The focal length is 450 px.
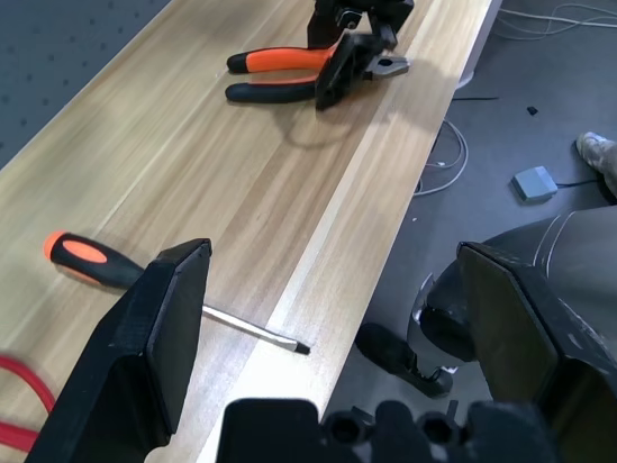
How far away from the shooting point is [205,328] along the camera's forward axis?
10.88 inches

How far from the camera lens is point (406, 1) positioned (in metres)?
0.307

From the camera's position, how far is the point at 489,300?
10.4cm

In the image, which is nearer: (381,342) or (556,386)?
(556,386)

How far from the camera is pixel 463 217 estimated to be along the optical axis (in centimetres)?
102.2

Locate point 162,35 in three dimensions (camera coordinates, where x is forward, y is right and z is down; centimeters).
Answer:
(40.7, -13.6, -18.2)

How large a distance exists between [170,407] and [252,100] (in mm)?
307

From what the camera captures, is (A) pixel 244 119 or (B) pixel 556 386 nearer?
(B) pixel 556 386

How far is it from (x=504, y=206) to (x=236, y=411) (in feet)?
3.581

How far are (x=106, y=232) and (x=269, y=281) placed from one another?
0.121m

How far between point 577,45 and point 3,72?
1523mm

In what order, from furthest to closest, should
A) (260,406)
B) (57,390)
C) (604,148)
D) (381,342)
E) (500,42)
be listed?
1. (500,42)
2. (604,148)
3. (381,342)
4. (57,390)
5. (260,406)

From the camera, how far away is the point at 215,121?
1.175 feet

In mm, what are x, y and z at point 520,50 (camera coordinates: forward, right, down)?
(1317, 634, -543)

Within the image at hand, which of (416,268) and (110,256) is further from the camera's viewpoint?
(416,268)

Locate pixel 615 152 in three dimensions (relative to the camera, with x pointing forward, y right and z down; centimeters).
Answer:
(101.6, 70.6, -18.3)

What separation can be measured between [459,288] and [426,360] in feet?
0.666

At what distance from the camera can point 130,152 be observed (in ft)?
1.115

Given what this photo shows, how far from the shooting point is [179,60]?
0.391 meters

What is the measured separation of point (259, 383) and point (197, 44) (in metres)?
0.306

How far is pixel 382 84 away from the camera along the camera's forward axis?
1.268ft

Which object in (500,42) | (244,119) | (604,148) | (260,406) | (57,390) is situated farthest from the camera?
(500,42)

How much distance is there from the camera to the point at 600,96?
4.048 ft
